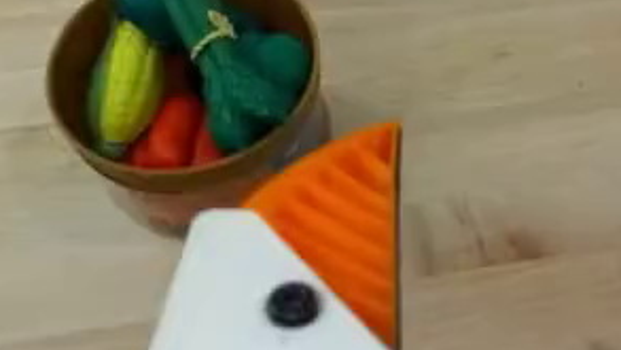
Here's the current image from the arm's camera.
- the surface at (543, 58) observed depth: 18.8 in.
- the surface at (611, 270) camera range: 18.4 in.
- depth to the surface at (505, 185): 18.5 in.
